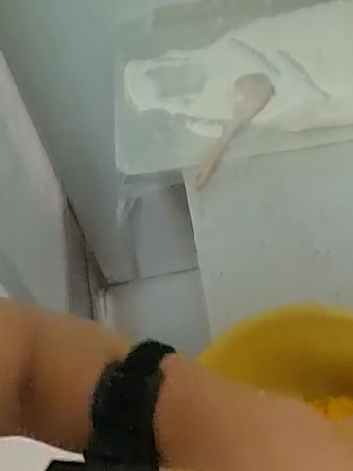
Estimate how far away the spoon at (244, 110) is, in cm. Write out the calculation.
Edge pixels: (271, 80), (194, 182)
Physical span across the line of sight ~ 18.7 cm
Apparent span = sqrt((271 - 194)**2 + (182 - 80)**2) = 128 px
Focal length ~ 540 px
Distance = focal length * physical span / apparent span = 540 * 18.7 / 128 = 78.9 cm
